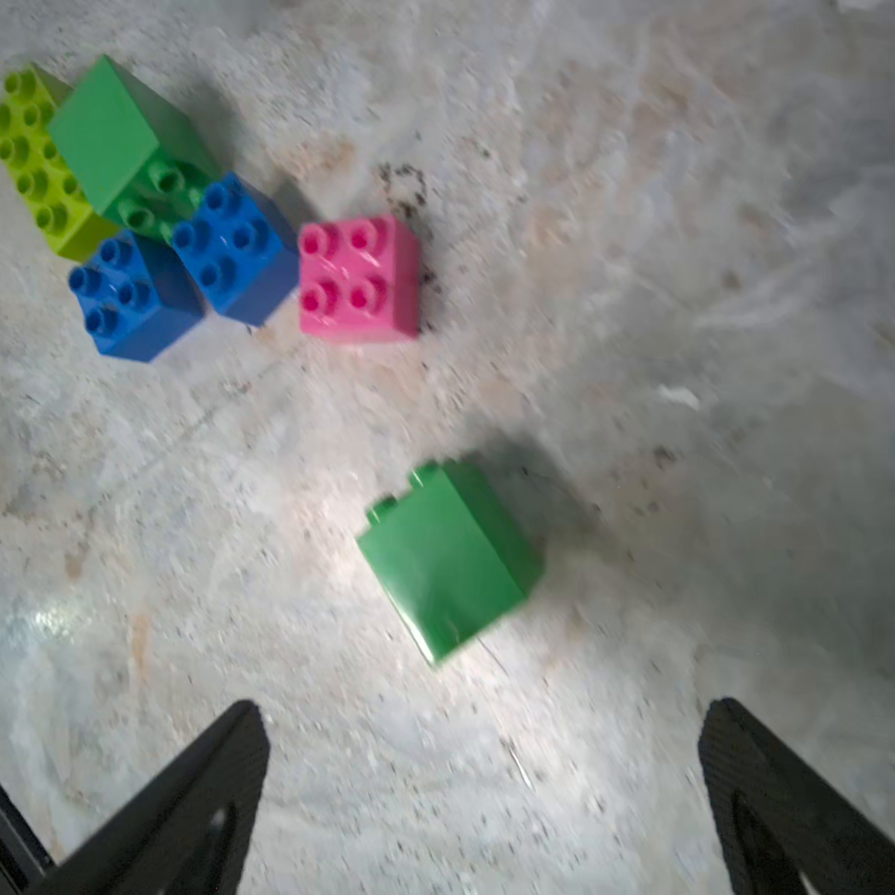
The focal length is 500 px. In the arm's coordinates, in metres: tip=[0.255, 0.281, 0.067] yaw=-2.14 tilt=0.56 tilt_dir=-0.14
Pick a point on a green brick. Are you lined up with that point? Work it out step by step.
Green brick: at (456, 564)
Spot straight below the gripper: (526, 626)
Gap right in the picture ≈ -0.013 m
Gap up in the picture ≈ 0.022 m
Picture right, in the arm's axes = (cos(yaw), sin(yaw)) = (cos(-2.14), sin(-2.14)) = (-0.539, -0.842)
Picture up, in the arm's axes = (-sin(yaw), cos(yaw)) = (0.842, -0.539)
Move = gap right × picture right + gap up × picture up = -0.013 × (-0.539, -0.842) + 0.022 × (0.842, -0.539) = (0.026, -0.001) m
New position = tip + move = (0.255, 0.281) + (0.026, -0.001) = (0.281, 0.280) m
Distance to move = √(0.026² + (-0.001)²) = 0.026 m
Lined up (within 0.02 m)? 0.026 ≥ 0.02, so no
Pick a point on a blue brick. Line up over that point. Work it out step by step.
Blue brick: at (133, 287)
Spot straight below the gripper: (526, 626)
Gap right in the picture ≈ -0.131 m
Gap up in the picture ≈ 0.101 m
Picture right, in the arm's axes = (cos(yaw), sin(yaw)) = (cos(-2.14), sin(-2.14)) = (-0.539, -0.842)
Picture up, in the arm's axes = (-sin(yaw), cos(yaw)) = (0.842, -0.539)
Move = gap right × picture right + gap up × picture up = -0.131 × (-0.539, -0.842) + 0.101 × (0.842, -0.539) = (0.156, 0.056) m
New position = tip + move = (0.255, 0.281) + (0.156, 0.056) = (0.411, 0.337) m
Distance to move = √(0.156² + 0.056²) = 0.166 m
Lined up before the move (within 0.02 m)? 0.166 ≥ 0.02, so no
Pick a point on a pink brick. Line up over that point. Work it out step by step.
Pink brick: at (356, 256)
Spot straight below the gripper: (526, 626)
Gap right in the picture ≈ -0.049 m
Gap up in the picture ≈ 0.105 m
Picture right, in the arm's axes = (cos(yaw), sin(yaw)) = (cos(-2.14), sin(-2.14)) = (-0.539, -0.842)
Picture up, in the arm's axes = (-sin(yaw), cos(yaw)) = (0.842, -0.539)
Move = gap right × picture right + gap up × picture up = -0.049 × (-0.539, -0.842) + 0.105 × (0.842, -0.539) = (0.115, -0.015) m
New position = tip + move = (0.255, 0.281) + (0.115, -0.015) = (0.370, 0.266) m
Distance to move = √(0.115² + (-0.015)²) = 0.116 m
Lined up before the move (within 0.02 m)? 0.116 ≥ 0.02, so no
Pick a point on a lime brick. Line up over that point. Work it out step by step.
Lime brick: at (73, 228)
Spot straight below the gripper: (526, 626)
Gap right in the picture ≈ -0.162 m
Gap up in the picture ≈ 0.125 m
Picture right, in the arm's axes = (cos(yaw), sin(yaw)) = (cos(-2.14), sin(-2.14)) = (-0.539, -0.842)
Picture up, in the arm's axes = (-sin(yaw), cos(yaw)) = (0.842, -0.539)
Move = gap right × picture right + gap up × picture up = -0.162 × (-0.539, -0.842) + 0.125 × (0.842, -0.539) = (0.193, 0.069) m
New position = tip + move = (0.255, 0.281) + (0.193, 0.069) = (0.448, 0.350) m
Distance to move = √(0.193² + 0.069²) = 0.205 m
Lined up before the move (within 0.02 m)? 0.205 ≥ 0.02, so no
